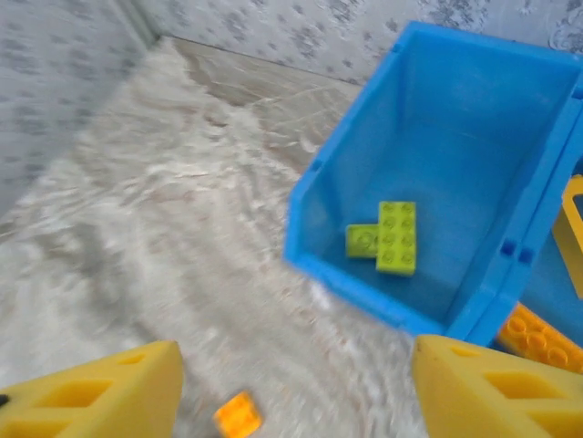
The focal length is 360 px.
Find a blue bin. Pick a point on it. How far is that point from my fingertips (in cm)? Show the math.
Where the fingertips would meet: pixel (296, 354), depth ~ 9.3 cm
Blue bin: pixel (364, 292), depth ~ 28.3 cm
Ahead = object depth - fingertip depth = 28.3 - 9.3 = 19.0 cm
Right of the fingertips ~ 5.6 cm
Down from the fingertips ~ 2.3 cm
Straight-line distance = sqrt(ahead**2 + right**2 + down**2) = sqrt(19.0**2 + 5.6**2 + 2.3**2) = 19.9 cm
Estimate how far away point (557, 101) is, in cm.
28.8
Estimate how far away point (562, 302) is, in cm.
29.6
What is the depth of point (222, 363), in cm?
33.8
